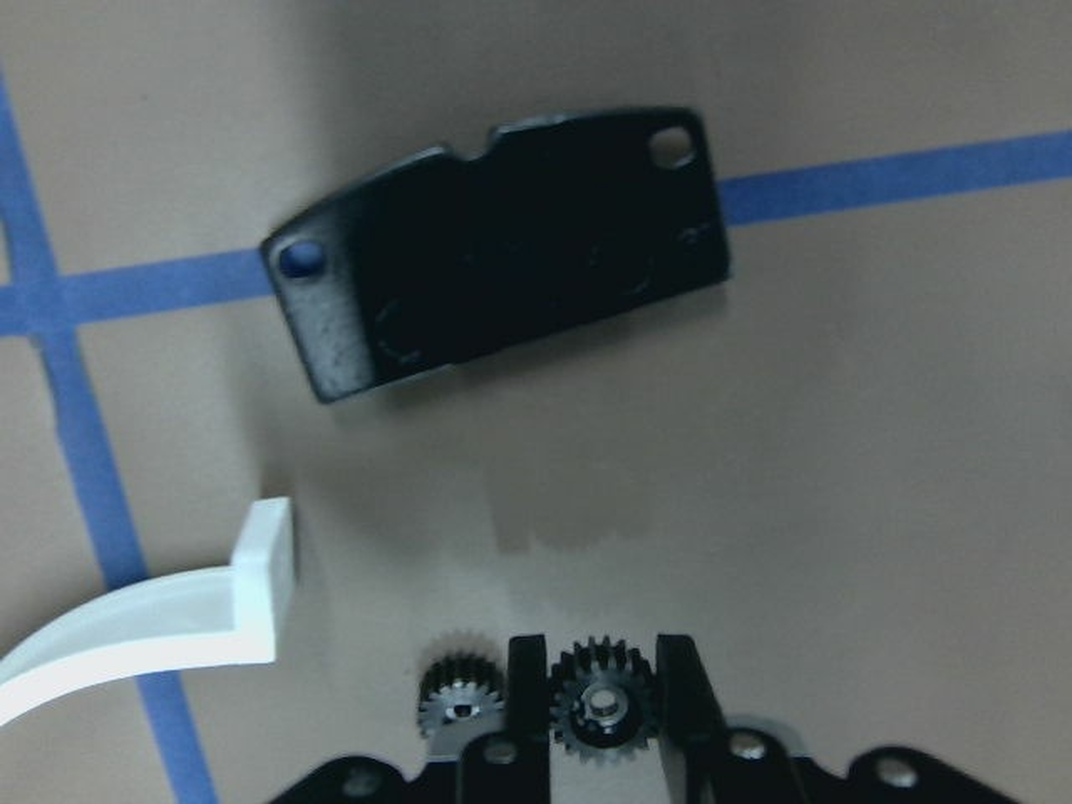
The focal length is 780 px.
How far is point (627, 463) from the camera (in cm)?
17.9
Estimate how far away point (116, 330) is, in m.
0.159
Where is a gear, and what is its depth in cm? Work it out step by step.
Pixel: (600, 682)
Opposite edges: (603, 639), (603, 759)
Span in the image = 759 - 639 = 120 px
Physical span ≈ 2.2 cm
Distance from the camera = focal length × physical span / span in the image = 780 × 2.2 / 120 = 14.3 cm
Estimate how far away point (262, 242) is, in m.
0.150
